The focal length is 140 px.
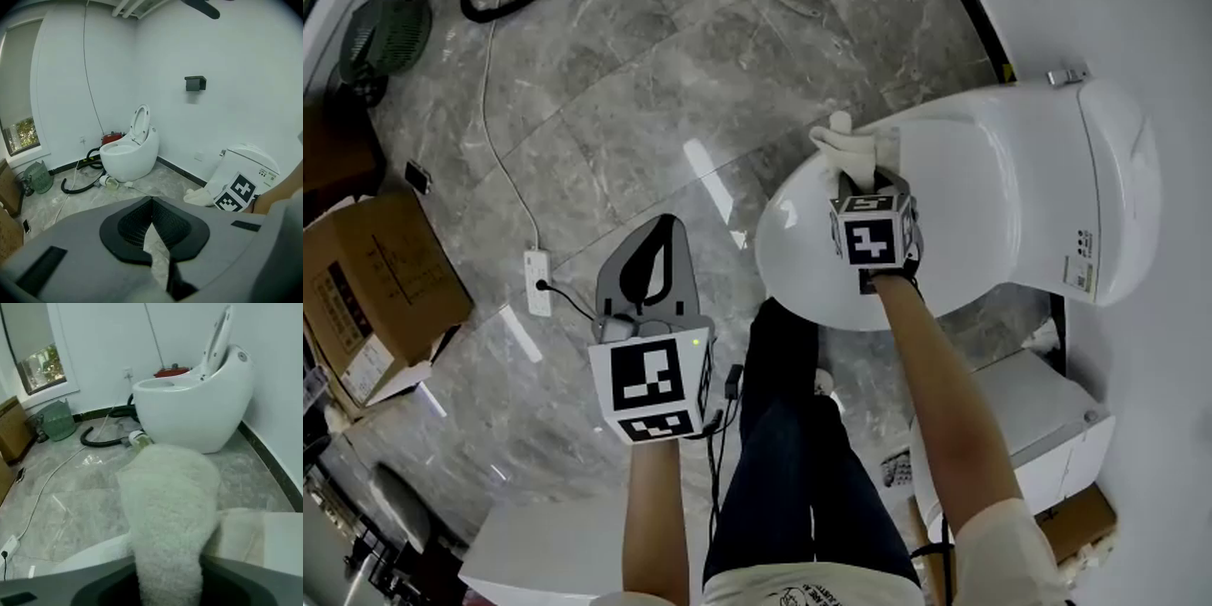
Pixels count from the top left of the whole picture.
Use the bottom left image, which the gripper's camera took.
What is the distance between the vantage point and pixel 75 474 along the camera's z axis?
0.924 metres

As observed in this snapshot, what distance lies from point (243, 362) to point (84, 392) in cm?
147.1

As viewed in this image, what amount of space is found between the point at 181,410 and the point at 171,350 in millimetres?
919

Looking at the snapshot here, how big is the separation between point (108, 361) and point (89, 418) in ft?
2.115

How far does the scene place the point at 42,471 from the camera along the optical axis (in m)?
1.031

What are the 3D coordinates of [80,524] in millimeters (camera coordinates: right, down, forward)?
(-356, 327, 625)

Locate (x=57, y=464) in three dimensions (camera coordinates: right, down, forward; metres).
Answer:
(-0.742, 0.058, 1.062)

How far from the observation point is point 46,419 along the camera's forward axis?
3.989ft

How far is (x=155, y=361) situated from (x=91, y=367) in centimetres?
62.6

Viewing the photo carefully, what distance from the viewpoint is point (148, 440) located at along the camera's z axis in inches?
37.44

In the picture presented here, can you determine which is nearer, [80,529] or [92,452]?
[80,529]

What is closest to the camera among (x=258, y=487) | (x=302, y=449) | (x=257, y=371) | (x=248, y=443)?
(x=302, y=449)

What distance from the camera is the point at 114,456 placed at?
102.2cm

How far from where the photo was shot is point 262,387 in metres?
0.746

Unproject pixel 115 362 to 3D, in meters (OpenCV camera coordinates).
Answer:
(-0.360, -0.894, 1.321)

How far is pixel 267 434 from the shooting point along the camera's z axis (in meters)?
0.744

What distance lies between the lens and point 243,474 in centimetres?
72.7

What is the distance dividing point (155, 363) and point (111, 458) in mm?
999

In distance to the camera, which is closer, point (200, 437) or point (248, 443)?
point (200, 437)

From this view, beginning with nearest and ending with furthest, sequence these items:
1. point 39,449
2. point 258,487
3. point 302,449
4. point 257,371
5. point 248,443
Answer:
point 302,449 → point 258,487 → point 257,371 → point 248,443 → point 39,449

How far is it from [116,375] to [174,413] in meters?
1.003

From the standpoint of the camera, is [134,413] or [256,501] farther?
[134,413]

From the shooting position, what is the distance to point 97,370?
136.6 centimetres
